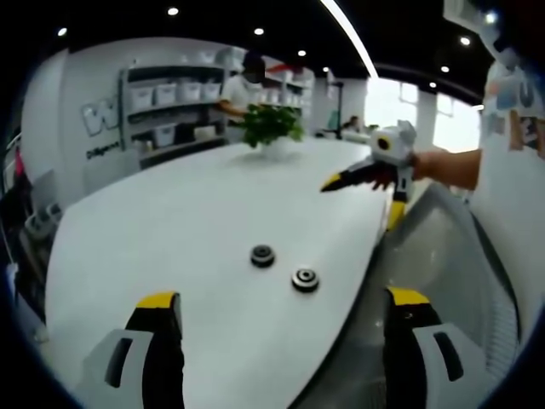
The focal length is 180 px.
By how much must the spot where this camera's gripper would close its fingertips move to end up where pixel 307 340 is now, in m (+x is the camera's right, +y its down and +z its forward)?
(0.034, 0.112, 0.072)

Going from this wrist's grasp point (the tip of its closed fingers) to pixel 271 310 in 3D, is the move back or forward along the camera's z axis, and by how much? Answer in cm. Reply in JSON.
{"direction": "forward", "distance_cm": 11.3}

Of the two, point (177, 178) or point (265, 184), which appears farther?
point (177, 178)

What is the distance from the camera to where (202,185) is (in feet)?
2.03

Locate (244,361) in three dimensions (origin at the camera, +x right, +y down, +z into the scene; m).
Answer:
(-0.041, 0.185, 0.159)

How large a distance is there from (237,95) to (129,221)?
1.43 meters

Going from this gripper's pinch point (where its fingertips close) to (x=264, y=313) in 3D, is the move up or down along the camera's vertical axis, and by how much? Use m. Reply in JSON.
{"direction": "down", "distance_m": 0.089}

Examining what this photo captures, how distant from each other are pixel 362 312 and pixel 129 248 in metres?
0.50

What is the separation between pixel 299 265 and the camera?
0.31m

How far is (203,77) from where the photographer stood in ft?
6.63

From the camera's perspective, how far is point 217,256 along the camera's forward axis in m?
0.32

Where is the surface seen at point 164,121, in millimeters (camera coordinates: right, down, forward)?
(-1560, -1200, 1912)

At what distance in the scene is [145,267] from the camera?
273 mm

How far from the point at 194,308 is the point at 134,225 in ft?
1.13

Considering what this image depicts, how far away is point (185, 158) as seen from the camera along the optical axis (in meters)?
1.01

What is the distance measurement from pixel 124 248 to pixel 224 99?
1.46m

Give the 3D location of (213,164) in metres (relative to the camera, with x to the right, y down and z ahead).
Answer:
(-0.337, -0.232, 0.873)

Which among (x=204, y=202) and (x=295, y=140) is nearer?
(x=204, y=202)

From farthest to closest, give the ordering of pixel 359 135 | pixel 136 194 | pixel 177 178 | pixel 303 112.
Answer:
1. pixel 303 112
2. pixel 359 135
3. pixel 177 178
4. pixel 136 194

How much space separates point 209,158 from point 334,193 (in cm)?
75.1

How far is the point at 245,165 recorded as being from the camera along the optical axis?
82.6 centimetres

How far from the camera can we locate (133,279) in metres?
0.24

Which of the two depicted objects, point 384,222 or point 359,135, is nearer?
point 384,222

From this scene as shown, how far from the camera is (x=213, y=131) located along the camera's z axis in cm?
237.4

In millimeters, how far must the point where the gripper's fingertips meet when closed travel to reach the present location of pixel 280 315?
140

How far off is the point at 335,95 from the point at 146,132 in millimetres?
4397

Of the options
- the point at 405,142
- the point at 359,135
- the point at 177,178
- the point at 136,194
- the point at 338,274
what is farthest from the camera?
the point at 359,135
